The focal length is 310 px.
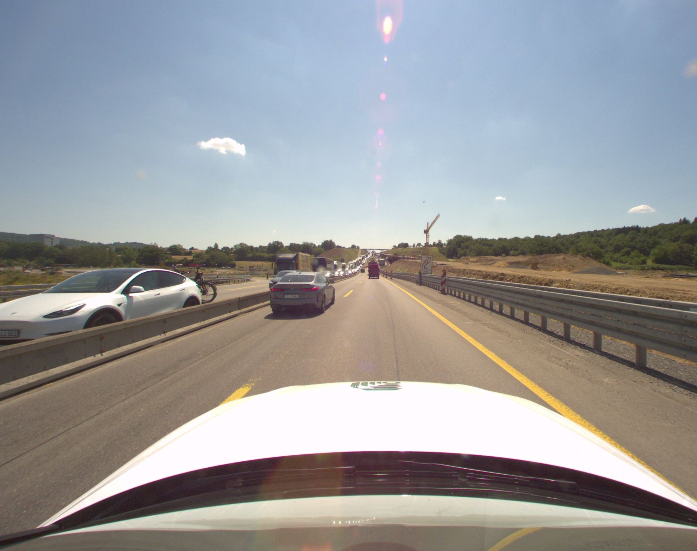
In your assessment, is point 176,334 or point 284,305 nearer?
point 176,334

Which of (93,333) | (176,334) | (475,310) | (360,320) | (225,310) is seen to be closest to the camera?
(93,333)

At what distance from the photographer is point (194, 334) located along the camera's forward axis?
24.5 ft

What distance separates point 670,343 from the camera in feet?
12.9

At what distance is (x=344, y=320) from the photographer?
355 inches

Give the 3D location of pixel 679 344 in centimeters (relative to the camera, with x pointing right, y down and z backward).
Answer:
(452, 93, -386)

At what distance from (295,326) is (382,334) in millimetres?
2580

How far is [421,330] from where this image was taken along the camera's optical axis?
23.9 ft

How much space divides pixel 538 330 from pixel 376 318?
431 cm

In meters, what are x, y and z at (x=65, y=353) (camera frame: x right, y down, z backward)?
(-4.06, 1.11, -4.81)

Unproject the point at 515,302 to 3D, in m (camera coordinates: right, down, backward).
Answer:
(5.22, 0.81, -9.16)

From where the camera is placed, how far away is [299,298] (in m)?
9.20

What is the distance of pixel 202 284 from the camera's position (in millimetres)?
10114

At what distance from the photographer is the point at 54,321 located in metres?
6.00

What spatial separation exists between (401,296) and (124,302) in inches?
491

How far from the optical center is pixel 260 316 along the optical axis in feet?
33.7

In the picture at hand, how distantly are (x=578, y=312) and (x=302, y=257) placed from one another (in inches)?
1316

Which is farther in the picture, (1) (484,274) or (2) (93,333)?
(1) (484,274)

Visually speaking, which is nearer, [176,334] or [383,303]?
[176,334]

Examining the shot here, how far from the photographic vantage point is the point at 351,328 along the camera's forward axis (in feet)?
25.9

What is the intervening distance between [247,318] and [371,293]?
9.97m

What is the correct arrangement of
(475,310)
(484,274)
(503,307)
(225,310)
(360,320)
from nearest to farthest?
(360,320), (225,310), (475,310), (503,307), (484,274)

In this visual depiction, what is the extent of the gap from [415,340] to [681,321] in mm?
4013
